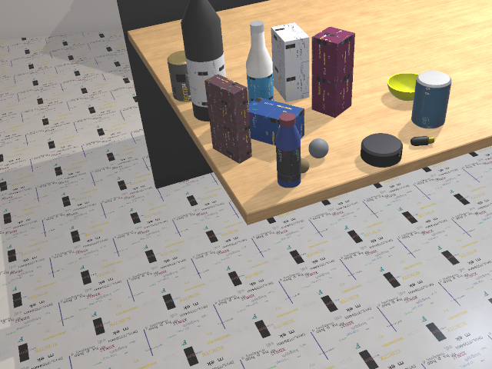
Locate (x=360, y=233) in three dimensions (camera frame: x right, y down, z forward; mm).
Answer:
(390, 167, 1975)

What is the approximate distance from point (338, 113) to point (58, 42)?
2574 millimetres

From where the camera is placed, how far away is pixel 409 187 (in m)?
2.150

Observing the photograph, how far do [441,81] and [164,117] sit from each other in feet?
3.636

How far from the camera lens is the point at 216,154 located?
4.168ft

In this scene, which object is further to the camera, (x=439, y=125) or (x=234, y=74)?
(x=234, y=74)

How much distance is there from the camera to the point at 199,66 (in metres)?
1.296

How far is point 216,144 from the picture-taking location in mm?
1271

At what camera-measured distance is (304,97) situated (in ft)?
4.722

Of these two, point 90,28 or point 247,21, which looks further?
point 90,28

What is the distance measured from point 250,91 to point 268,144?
0.446 ft

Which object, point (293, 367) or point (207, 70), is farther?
point (293, 367)

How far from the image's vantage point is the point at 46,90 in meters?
2.971

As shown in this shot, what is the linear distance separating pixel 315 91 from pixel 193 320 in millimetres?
792

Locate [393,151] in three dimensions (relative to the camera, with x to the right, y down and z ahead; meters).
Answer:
(0.301, -0.066, 1.175)

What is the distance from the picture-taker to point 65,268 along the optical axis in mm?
1935

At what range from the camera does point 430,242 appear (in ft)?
6.291
